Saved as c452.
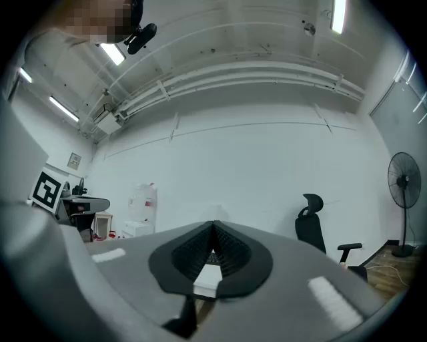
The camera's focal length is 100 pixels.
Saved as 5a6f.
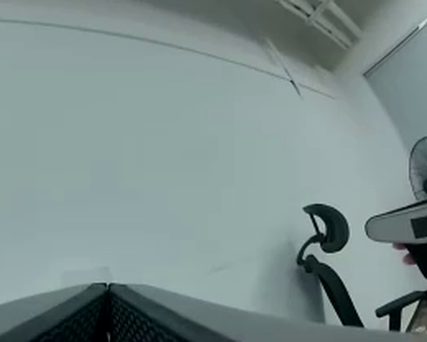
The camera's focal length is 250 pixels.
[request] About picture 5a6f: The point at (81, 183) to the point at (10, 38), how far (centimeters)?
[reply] Estimated: 70 cm.
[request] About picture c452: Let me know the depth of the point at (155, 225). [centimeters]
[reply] Roughly 109 cm.
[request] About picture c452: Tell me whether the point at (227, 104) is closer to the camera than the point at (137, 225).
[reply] No
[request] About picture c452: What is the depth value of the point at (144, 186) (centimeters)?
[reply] That's 109 cm.
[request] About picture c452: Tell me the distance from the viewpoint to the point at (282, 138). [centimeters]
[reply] 111 cm from the camera.
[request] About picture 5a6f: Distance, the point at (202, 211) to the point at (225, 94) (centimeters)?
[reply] approx 72 cm
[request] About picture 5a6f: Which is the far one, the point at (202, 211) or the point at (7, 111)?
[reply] It would be the point at (202, 211).
